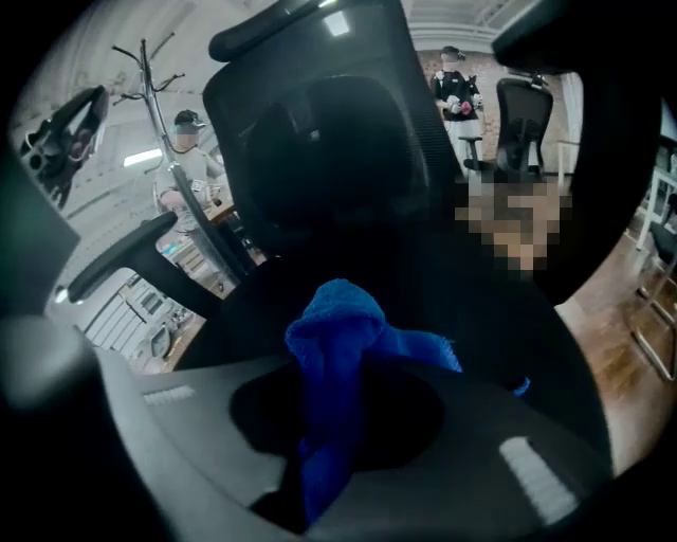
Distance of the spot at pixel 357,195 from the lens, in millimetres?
It's 274 mm away.
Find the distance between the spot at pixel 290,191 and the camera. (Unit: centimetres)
Close to 28.2 cm.
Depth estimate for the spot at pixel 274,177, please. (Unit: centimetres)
The camera is 26.8 cm from the spot at pixel 274,177.
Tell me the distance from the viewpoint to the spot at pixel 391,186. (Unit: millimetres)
The camera is 257 mm from the spot at pixel 391,186.
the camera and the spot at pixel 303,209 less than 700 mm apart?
Yes
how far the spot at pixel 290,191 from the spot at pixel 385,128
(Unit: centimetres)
Somewhere around 20.0 cm.
